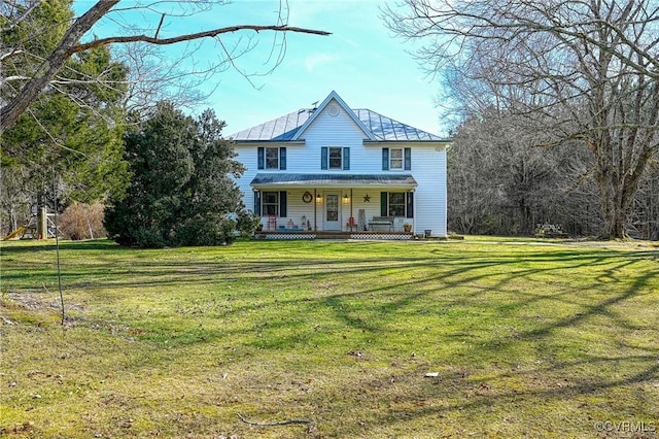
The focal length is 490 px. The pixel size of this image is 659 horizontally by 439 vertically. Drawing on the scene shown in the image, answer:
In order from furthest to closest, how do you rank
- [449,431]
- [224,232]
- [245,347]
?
[224,232] > [245,347] > [449,431]

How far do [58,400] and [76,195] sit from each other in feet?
40.6

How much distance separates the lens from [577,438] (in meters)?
2.99

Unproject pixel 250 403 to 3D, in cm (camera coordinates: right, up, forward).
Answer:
(-56, -131, 346)

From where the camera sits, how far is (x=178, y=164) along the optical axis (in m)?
16.5

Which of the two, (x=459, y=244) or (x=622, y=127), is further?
(x=459, y=244)

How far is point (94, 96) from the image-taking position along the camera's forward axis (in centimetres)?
1287

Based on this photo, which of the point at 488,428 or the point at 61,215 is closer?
the point at 488,428

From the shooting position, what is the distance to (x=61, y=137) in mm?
12789

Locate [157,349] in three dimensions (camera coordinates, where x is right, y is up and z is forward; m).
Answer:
(-1.64, -1.24, 4.62)

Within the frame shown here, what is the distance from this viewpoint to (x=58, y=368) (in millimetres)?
3990

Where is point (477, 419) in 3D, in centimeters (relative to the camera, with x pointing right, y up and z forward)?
(98, -133, 323)

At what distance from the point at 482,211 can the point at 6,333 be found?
3407 cm

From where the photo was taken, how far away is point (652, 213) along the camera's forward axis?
97.3ft

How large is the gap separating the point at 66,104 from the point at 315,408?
1211 centimetres

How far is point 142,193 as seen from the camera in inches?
656

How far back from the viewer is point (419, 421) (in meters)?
3.20

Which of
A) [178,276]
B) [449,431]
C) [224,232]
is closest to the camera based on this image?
[449,431]

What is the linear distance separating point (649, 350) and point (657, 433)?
210 centimetres

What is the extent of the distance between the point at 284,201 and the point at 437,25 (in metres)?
16.7

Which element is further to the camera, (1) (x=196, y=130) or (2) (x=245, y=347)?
(1) (x=196, y=130)

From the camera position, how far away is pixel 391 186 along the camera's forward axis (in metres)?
22.9

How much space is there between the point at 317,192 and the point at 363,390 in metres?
21.5
